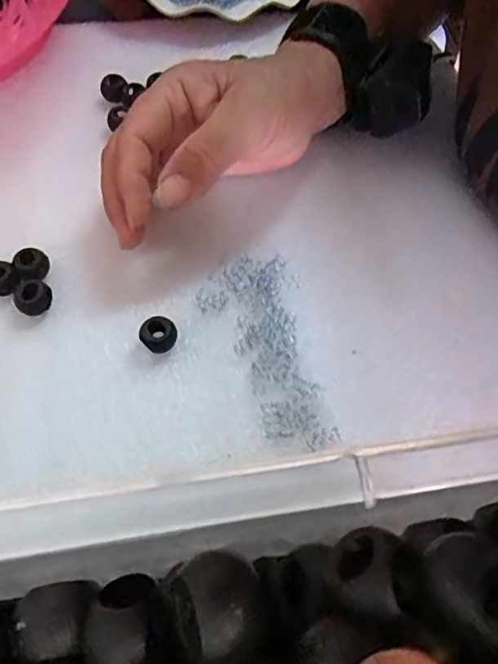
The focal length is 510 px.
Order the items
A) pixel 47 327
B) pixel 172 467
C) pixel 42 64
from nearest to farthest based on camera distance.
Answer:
pixel 172 467, pixel 47 327, pixel 42 64

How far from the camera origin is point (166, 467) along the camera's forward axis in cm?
23.3

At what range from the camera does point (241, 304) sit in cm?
26.4

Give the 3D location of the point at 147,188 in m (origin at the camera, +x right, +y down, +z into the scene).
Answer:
(-0.048, -0.067, 0.238)

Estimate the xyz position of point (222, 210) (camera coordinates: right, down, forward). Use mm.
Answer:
(-16, -71, 294)

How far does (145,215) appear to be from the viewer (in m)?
0.24

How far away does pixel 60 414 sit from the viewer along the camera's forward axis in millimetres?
244

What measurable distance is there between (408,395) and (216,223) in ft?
0.46

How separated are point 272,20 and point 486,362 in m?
0.29

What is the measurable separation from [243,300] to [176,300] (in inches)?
1.38

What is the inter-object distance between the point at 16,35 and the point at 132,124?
13.9cm

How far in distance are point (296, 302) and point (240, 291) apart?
0.03 metres

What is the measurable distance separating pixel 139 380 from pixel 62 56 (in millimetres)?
254

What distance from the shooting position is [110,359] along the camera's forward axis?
0.26 m

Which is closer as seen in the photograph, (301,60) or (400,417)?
(400,417)

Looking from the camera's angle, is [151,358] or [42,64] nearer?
[151,358]

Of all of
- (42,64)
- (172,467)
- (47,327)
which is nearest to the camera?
(172,467)

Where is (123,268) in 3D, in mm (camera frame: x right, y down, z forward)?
(-69, -35, 279)

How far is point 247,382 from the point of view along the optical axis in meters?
0.25

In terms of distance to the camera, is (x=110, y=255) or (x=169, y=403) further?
(x=110, y=255)

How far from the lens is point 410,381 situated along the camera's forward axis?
241mm

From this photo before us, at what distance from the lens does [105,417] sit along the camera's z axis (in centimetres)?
24.3

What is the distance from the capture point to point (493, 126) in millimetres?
252
